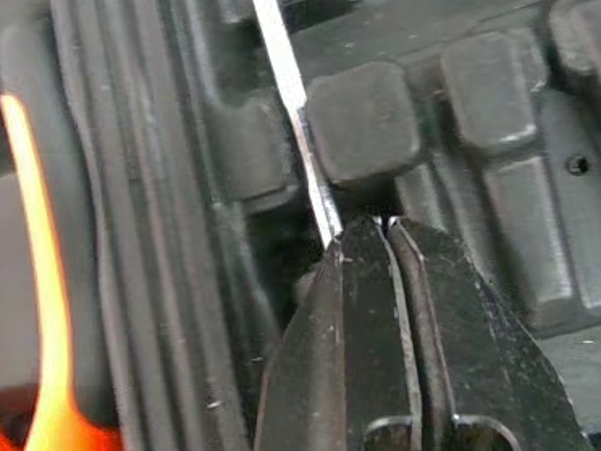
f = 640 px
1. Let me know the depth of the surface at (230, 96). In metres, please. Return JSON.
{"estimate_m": 0.109}
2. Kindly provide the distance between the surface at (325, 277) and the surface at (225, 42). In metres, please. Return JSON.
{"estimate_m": 0.051}
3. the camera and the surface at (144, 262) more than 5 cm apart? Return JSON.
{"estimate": true}
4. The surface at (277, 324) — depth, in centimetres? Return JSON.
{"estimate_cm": 10.0}
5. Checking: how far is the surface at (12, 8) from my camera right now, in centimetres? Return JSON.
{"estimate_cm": 12.4}
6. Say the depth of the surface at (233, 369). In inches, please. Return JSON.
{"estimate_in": 3.7}
